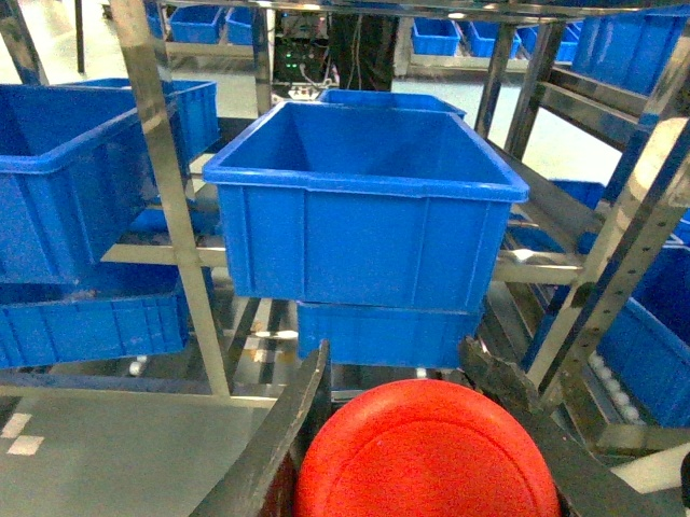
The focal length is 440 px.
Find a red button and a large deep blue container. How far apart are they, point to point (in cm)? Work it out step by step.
Red button: at (426, 458), depth ≈ 6.3 cm
Large deep blue container: at (367, 206), depth ≈ 47.2 cm
Offset across the image ≈ 9.5 cm
Depth offset = 47.2 - 6.3 = 40.9 cm
Total distance = sqrt(offset across the image^2 + depth offset^2) = sqrt(9.5^2 + 40.9^2) = 42.0 cm
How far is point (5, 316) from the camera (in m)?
0.871
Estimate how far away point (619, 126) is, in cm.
84.5
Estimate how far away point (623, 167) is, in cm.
63.0
